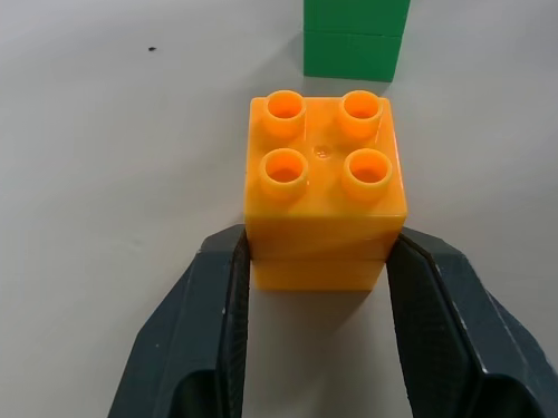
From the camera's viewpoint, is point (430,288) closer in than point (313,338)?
yes
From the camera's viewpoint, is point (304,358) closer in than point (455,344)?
no
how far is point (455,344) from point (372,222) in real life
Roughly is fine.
~0.03 metres
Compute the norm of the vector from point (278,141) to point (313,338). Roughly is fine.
~0.04 metres
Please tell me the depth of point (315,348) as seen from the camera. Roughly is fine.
~0.10 metres
